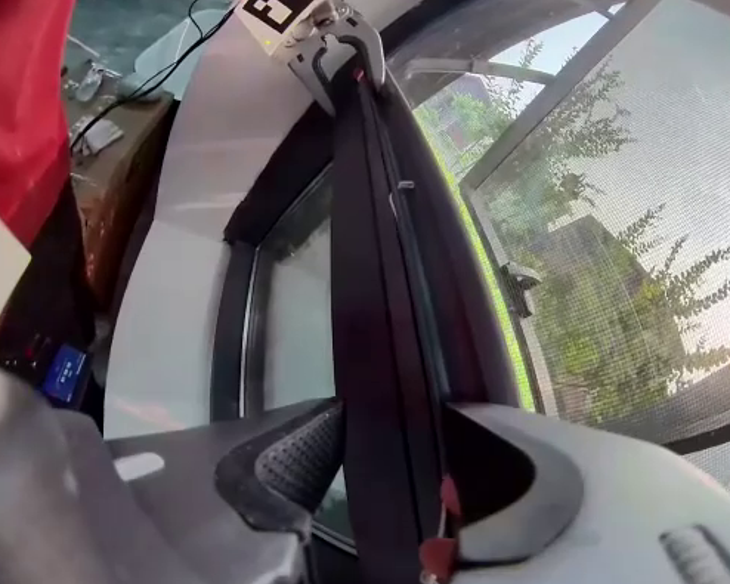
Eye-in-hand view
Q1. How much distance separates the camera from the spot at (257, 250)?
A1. 78.2 centimetres

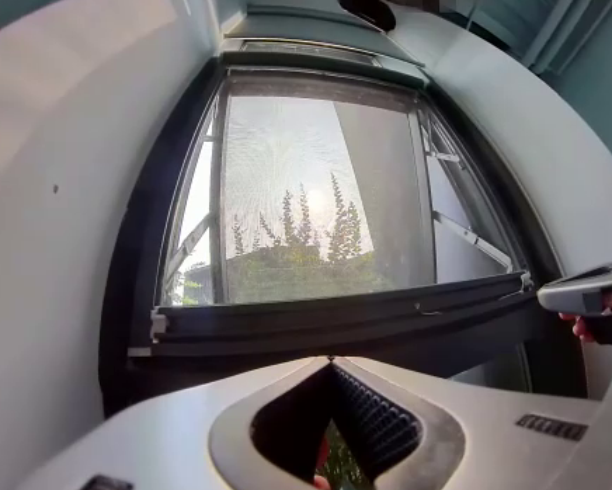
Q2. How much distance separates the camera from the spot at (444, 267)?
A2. 61.2 centimetres

